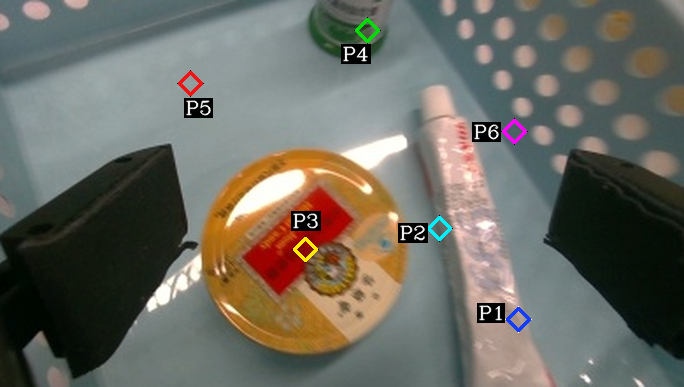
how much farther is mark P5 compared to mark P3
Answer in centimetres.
4.2
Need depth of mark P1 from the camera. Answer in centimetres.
13.6
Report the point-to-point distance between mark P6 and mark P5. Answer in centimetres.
14.8
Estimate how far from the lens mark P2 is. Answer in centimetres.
16.0
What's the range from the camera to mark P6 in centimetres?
17.2
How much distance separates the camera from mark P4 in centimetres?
17.1
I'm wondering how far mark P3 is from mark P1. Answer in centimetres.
8.1
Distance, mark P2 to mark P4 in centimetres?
9.3
